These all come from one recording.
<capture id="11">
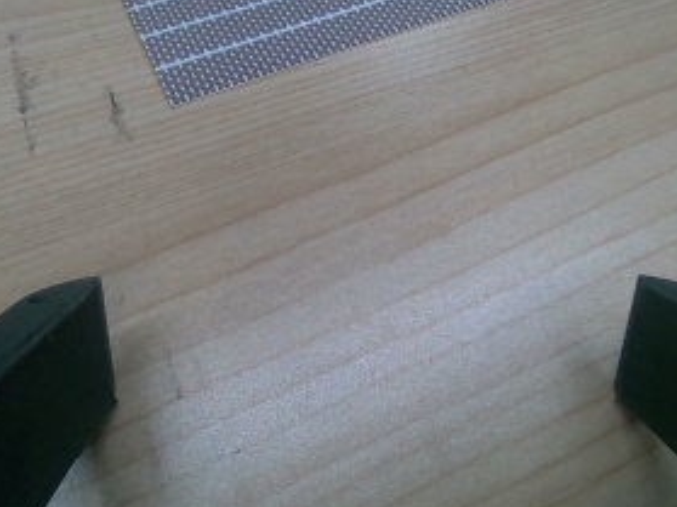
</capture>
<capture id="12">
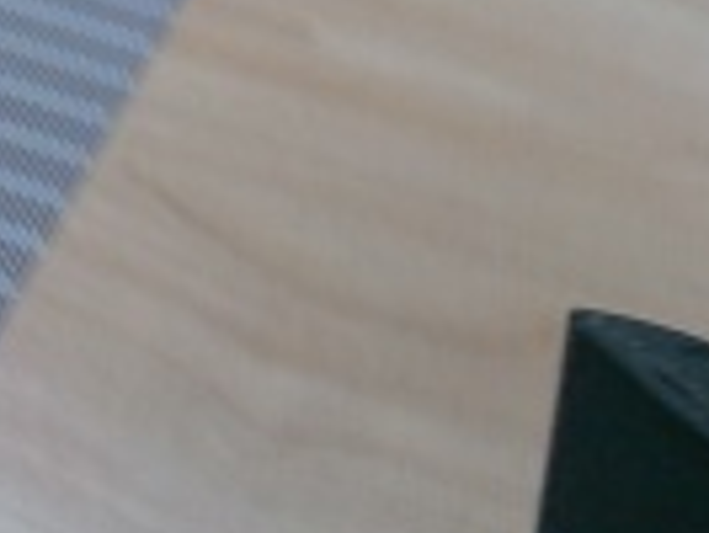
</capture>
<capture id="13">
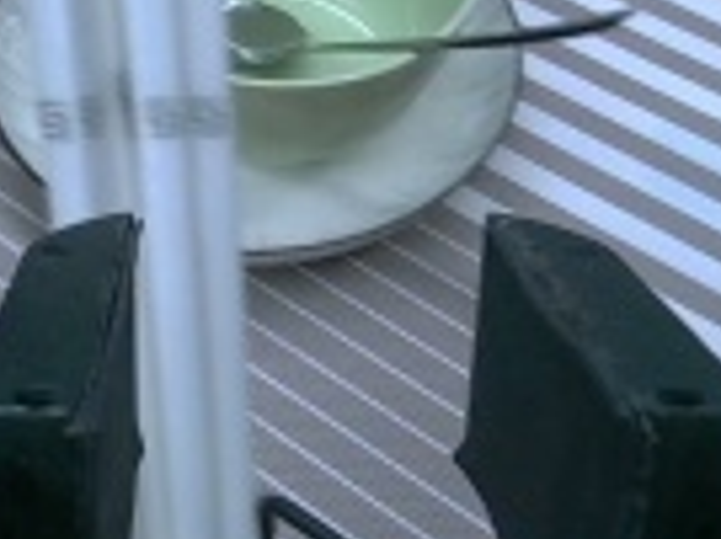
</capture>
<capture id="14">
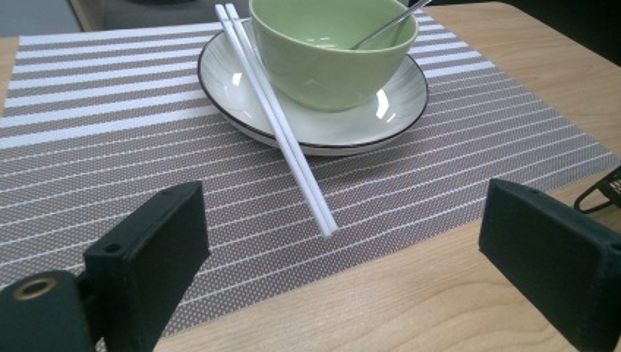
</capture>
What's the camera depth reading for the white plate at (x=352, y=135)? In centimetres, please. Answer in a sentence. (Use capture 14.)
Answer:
Measured from the camera, the white plate at (x=352, y=135) is 23.9 centimetres away.
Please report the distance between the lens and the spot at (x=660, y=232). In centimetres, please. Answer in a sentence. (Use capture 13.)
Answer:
The scene depth at the spot at (x=660, y=232) is 39.1 centimetres.
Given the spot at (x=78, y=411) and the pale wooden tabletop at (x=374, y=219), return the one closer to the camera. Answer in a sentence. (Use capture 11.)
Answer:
Of the pale wooden tabletop at (x=374, y=219) and the spot at (x=78, y=411), the one nearer the lens is the spot at (x=78, y=411).
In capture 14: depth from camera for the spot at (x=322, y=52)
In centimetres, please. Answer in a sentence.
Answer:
In camera coordinates, the spot at (x=322, y=52) has a depth of 18.7 centimetres.
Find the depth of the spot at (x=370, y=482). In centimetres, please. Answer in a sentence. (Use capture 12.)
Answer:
Looking through the camera, the spot at (x=370, y=482) is about 23.0 centimetres away.
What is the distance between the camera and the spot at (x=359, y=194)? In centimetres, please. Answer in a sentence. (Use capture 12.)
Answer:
The z-distance from the camera to the spot at (x=359, y=194) is 26.7 centimetres.
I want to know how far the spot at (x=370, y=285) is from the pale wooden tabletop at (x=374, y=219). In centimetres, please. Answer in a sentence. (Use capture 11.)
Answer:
The 3D distance between the spot at (x=370, y=285) and the pale wooden tabletop at (x=374, y=219) comes to 1.6 centimetres.
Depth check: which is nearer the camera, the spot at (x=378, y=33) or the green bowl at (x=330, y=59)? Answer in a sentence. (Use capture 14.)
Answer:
Looking at the spot at (x=378, y=33) and the green bowl at (x=330, y=59), what sits nearer the lens is the green bowl at (x=330, y=59).
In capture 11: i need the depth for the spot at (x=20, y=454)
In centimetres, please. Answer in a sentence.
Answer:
The scene depth at the spot at (x=20, y=454) is 6.1 centimetres.
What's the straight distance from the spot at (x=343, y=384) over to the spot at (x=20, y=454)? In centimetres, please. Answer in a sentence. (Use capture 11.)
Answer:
The actual distance between the spot at (x=343, y=384) and the spot at (x=20, y=454) is close to 5.6 centimetres.
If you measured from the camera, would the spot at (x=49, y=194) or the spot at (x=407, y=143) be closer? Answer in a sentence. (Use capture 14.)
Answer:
Between the spot at (x=407, y=143) and the spot at (x=49, y=194), the nearer to the camera turns out to be the spot at (x=49, y=194).
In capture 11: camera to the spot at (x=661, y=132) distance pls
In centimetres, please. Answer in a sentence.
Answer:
The range from the camera to the spot at (x=661, y=132) is 13.0 centimetres.
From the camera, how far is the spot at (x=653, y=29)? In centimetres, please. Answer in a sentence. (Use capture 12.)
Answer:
The distance from the camera to the spot at (x=653, y=29) is 31.2 centimetres.
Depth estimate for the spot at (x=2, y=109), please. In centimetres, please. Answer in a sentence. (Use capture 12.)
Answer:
The picture puts the spot at (x=2, y=109) at a depth of 26.2 centimetres.
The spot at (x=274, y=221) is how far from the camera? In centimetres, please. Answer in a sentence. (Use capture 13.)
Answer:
The spot at (x=274, y=221) appears at a camera distance of 37.0 centimetres.
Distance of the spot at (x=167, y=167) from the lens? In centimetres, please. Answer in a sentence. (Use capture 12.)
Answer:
The spot at (x=167, y=167) is at a depth of 26.2 centimetres.
